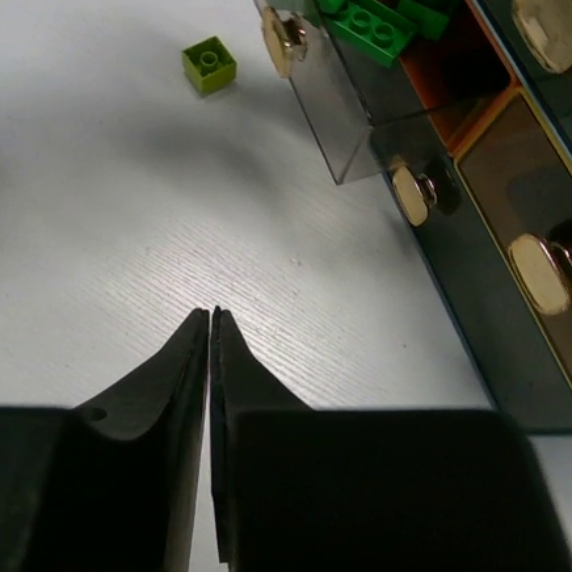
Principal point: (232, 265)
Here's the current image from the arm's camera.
Query: Give the vector from the gripper fingertips to the tan knob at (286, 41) in centimeters, in the camera frame with x forward, y left, z up.
Result: (12.2, -3.5, 13.5)
